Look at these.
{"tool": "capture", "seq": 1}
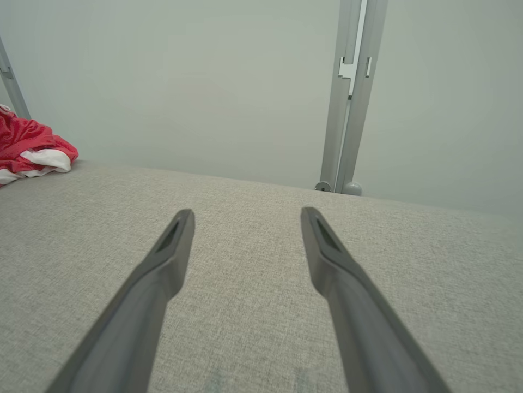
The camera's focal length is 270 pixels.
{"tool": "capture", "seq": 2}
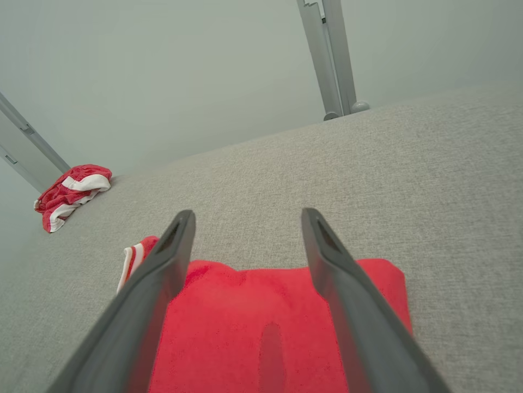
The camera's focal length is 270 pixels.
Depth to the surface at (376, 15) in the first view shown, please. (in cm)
48.2 centimeters
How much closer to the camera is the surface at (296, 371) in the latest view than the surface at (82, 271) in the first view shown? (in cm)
7.4 centimeters
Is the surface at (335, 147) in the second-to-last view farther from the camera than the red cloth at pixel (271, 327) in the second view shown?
yep
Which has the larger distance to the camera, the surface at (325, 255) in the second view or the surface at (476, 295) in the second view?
the surface at (476, 295) in the second view
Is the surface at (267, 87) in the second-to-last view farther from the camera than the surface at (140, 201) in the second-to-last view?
yep
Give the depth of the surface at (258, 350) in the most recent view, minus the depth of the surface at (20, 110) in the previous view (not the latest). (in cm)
-66.2 centimeters
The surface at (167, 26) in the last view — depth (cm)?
58.4 centimeters
